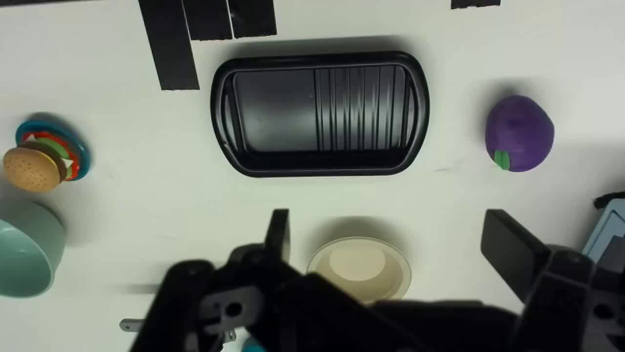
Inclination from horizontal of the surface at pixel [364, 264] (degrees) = 0
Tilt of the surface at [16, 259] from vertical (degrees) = 53
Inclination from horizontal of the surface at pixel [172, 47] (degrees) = 0
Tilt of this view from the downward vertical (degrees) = 32
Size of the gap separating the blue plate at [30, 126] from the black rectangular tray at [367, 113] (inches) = 8.0
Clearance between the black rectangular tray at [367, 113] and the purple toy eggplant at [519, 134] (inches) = 2.6
